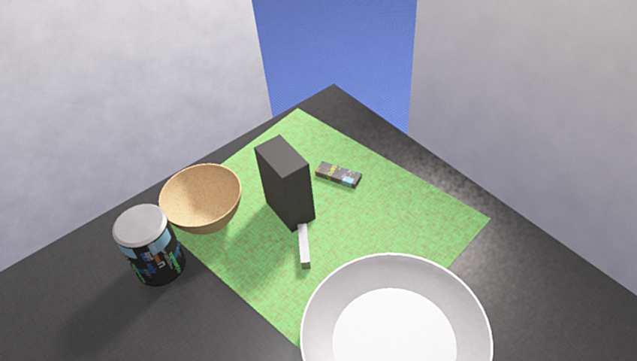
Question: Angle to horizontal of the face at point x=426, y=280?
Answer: ~35°

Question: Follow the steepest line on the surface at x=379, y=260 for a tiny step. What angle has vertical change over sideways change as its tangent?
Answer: ~47°

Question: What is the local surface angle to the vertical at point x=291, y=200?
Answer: ~0°

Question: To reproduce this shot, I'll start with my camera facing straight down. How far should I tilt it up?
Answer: ~42°

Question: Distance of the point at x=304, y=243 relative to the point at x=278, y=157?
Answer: ~0.135 meters

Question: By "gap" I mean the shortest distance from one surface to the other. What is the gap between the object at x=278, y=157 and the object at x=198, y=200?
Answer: ~0.032 meters

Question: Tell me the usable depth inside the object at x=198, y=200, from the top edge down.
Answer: ~0.063 meters

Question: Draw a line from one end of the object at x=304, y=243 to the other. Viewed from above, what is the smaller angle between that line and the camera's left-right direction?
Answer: ~85°

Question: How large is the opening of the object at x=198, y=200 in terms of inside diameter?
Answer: ~0.123 meters

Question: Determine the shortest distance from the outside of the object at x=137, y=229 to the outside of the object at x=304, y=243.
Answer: ~0.175 meters

